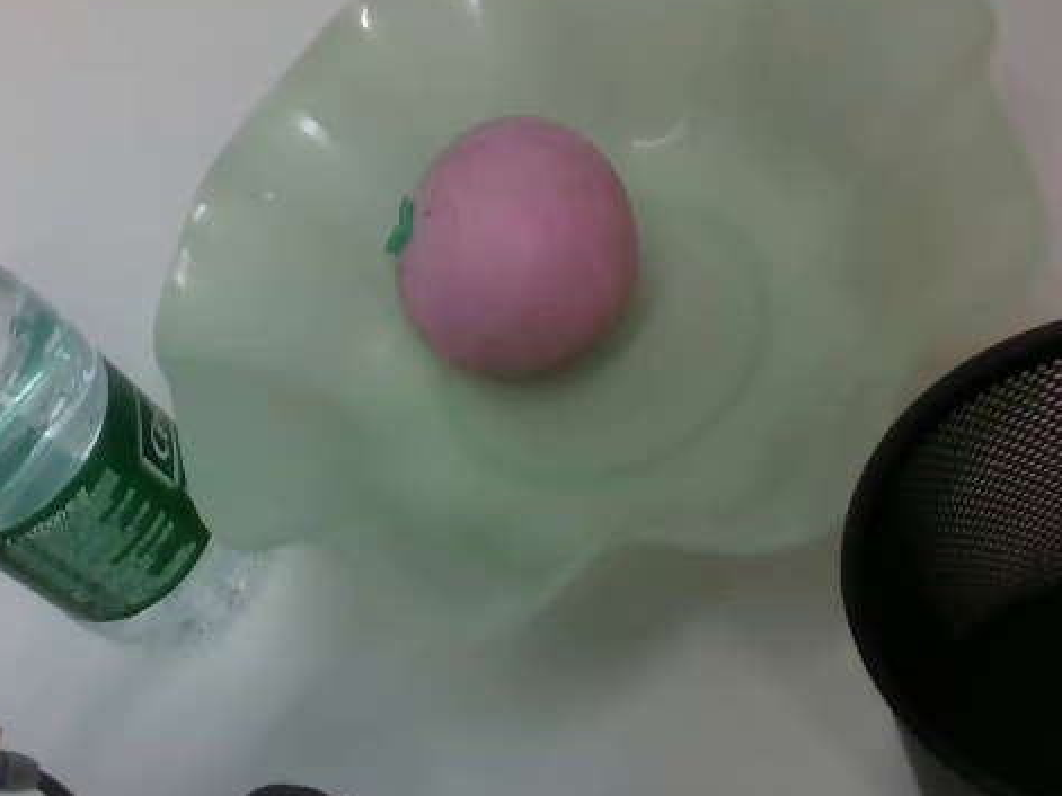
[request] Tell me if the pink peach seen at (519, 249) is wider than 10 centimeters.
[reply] no
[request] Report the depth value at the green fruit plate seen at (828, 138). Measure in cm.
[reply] I'd say 35.2 centimeters.
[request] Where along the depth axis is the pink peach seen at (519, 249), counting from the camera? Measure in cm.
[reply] It's roughly 33.5 centimeters from the lens.
